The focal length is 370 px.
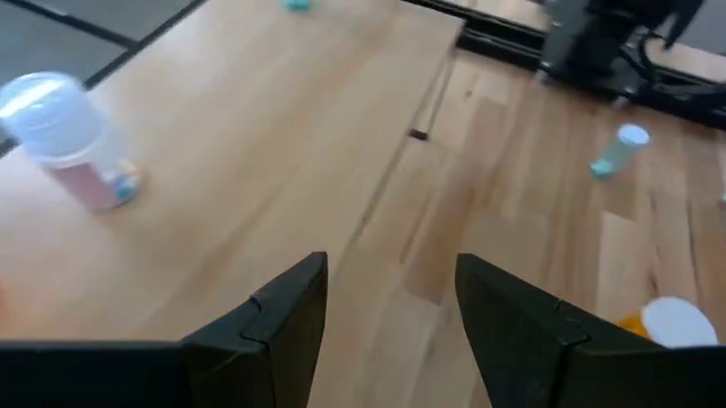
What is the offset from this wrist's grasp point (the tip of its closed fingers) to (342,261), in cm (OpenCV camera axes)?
(-2.2, 0.9, 8.0)

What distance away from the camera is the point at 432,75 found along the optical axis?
0.877 ft

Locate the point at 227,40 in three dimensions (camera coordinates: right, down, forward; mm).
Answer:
(-104, -125, 274)

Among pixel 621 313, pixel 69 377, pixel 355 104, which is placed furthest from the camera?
pixel 621 313

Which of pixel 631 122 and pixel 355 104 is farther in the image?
pixel 631 122

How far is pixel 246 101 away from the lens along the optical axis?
0.792 feet

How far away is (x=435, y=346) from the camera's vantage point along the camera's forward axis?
308mm

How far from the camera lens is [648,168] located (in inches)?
16.89

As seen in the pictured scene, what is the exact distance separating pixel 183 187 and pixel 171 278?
0.174 ft

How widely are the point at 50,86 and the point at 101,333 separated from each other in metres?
0.108

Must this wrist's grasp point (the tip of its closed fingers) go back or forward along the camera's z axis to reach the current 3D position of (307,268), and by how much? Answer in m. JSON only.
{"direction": "back", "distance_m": 0.018}

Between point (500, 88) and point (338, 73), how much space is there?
309mm

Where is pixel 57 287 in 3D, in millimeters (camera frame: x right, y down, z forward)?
(-144, 37, 169)

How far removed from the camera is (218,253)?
0.604 ft

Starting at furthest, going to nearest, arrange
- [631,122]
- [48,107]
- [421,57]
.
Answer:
[631,122]
[421,57]
[48,107]

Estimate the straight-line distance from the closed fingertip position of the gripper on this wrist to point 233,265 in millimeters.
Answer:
105

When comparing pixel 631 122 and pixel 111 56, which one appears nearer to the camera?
pixel 631 122

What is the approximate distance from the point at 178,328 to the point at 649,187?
0.483 m

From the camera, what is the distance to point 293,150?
22.2 cm

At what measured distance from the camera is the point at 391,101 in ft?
0.821

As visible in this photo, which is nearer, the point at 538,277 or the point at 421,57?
the point at 421,57

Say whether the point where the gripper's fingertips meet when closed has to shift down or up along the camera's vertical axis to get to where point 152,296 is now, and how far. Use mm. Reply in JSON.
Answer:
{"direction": "down", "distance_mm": 23}

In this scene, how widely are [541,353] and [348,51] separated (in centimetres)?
25.8

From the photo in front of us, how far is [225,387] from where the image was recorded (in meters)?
0.040

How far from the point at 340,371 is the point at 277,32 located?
272 millimetres

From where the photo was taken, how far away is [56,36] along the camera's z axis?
1809 mm

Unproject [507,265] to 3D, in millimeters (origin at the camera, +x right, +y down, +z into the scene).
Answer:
(136, 56, 351)
